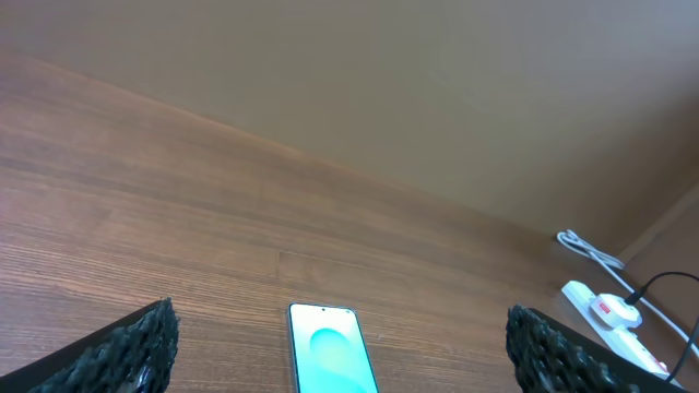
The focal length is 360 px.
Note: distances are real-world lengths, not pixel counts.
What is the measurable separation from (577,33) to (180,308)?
2.322ft

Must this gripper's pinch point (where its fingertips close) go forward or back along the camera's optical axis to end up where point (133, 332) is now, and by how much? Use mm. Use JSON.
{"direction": "back", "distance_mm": 19}

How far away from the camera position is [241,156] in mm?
518

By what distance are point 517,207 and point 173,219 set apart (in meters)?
0.709

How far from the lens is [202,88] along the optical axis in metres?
0.535

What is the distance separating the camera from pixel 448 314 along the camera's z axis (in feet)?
1.395

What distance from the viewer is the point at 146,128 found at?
1.530 ft

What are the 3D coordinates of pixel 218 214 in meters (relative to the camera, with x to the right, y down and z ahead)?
(-0.145, 0.019, 0.390)

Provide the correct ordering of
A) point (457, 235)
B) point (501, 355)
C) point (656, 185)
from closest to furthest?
1. point (501, 355)
2. point (457, 235)
3. point (656, 185)

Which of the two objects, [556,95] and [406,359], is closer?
[406,359]

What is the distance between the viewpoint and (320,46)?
533 mm

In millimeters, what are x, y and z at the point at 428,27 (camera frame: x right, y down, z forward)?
(121, -263, 546)

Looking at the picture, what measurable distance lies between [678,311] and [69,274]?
110.8cm

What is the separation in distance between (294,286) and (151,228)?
146mm

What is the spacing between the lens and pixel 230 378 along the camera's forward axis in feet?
0.822

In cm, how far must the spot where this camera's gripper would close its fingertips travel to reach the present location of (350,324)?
25.4

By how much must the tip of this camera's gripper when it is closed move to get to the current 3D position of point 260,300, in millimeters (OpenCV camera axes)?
(-80, 60, 224)

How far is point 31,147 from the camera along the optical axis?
34.5 cm

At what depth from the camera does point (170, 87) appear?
526mm

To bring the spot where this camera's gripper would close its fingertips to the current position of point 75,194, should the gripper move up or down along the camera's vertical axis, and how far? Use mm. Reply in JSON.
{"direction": "up", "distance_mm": 36}

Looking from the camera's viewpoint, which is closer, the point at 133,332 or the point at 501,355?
the point at 133,332

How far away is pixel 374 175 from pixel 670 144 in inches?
26.34

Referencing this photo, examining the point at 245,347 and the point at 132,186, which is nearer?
the point at 245,347

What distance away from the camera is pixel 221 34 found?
0.500 meters

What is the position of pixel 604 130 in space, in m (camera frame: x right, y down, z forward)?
(0.522, -0.138, 0.719)

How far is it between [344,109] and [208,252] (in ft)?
1.145

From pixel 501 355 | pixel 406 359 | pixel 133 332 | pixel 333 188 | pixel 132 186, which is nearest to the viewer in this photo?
pixel 133 332
